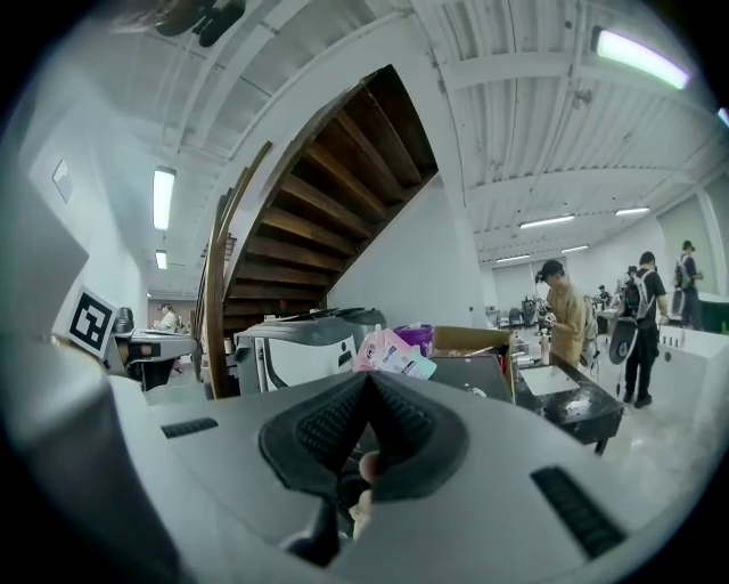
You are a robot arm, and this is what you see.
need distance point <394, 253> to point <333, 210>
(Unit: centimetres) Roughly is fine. Approx. 79 cm
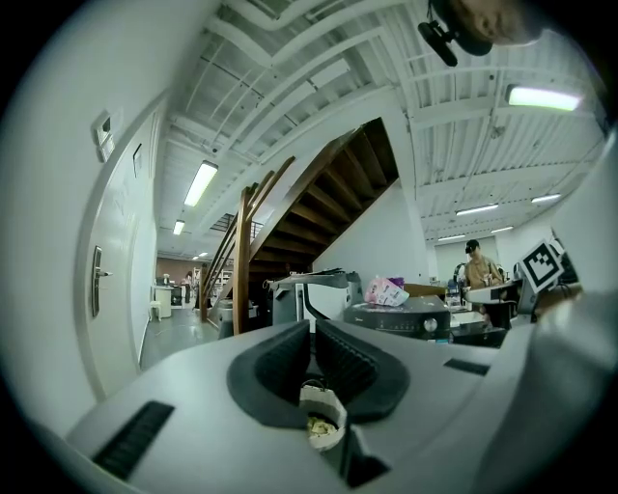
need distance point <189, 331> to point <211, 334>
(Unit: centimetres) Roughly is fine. Approx. 49 cm
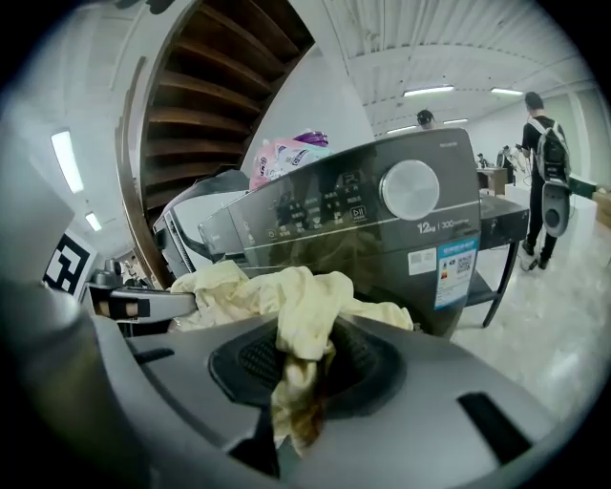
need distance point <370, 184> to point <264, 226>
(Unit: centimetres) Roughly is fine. Approx. 17 cm
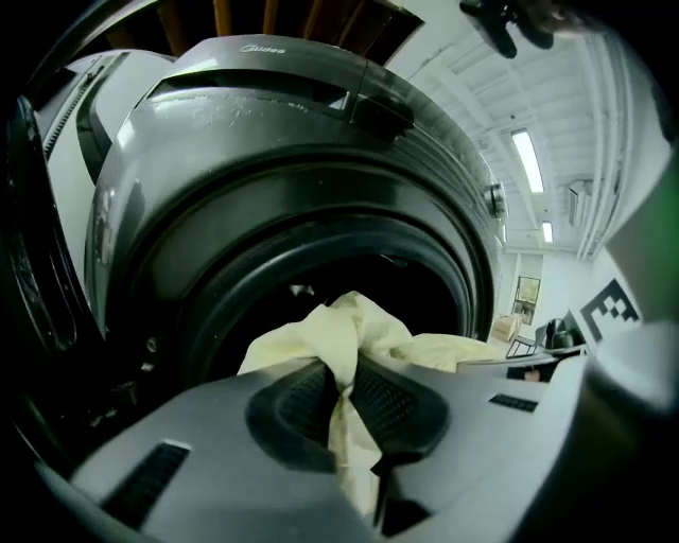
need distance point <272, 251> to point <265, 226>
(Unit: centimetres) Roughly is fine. Approx. 2 cm
